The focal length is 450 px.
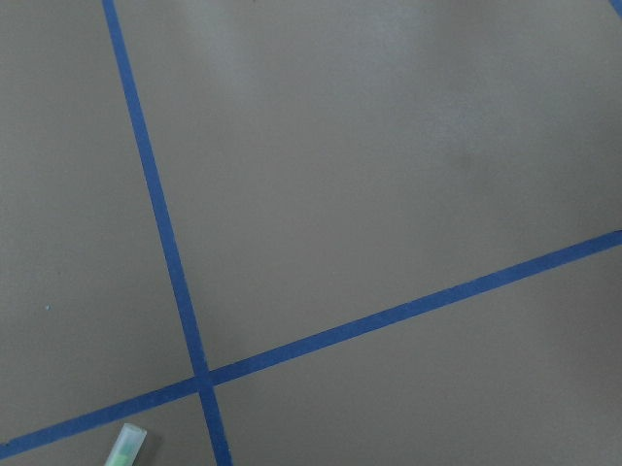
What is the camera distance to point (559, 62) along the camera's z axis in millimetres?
351

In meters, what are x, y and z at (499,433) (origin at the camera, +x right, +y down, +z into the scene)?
(0.117, 0.124, 0.280)

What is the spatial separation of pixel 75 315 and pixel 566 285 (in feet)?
1.109

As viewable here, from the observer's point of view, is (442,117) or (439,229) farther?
(442,117)

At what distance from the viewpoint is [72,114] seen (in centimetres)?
36.1

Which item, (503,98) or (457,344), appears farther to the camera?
(503,98)

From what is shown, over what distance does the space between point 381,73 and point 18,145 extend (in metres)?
0.293

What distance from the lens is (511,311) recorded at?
30.1 centimetres

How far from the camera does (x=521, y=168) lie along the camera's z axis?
12.94 inches

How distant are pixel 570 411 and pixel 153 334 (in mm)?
276

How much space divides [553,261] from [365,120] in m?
0.167

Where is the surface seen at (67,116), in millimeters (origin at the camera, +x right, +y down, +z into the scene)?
(-195, -95, 360)

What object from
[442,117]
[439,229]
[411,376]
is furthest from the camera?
[442,117]

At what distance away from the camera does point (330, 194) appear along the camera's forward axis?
331mm

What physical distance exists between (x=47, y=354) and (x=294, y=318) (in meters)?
0.172

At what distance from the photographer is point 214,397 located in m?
0.295

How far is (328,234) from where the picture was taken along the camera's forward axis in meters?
0.322

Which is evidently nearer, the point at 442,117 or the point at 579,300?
the point at 579,300

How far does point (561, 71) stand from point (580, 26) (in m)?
0.047

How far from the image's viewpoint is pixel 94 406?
298mm

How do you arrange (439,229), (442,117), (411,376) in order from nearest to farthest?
1. (411,376)
2. (439,229)
3. (442,117)

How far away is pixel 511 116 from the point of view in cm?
34.1

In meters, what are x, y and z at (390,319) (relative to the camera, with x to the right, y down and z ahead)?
(0.053, 0.057, 0.304)
